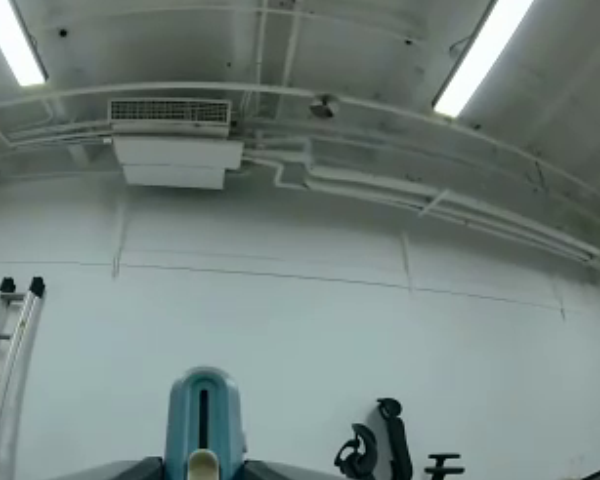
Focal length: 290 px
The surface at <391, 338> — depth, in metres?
Looks like 2.41 m.
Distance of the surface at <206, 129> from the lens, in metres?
2.10 m from the camera.
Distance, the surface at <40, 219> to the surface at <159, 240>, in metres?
1.29 m or so.
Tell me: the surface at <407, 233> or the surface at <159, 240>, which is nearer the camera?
The surface at <159, 240> is the nearer one.
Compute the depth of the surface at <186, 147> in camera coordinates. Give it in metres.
2.11 m, roughly.
